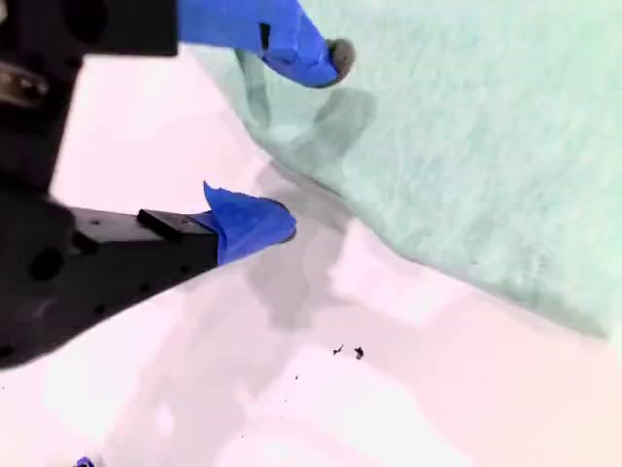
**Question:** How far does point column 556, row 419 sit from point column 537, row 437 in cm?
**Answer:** Approximately 0.7cm.

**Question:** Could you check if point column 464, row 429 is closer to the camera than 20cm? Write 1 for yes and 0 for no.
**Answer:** 1

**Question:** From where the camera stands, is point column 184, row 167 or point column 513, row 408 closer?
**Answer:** The closer one is point column 513, row 408.

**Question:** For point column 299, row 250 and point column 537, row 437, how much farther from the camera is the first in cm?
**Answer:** Point column 299, row 250 is farther by 4.0cm.

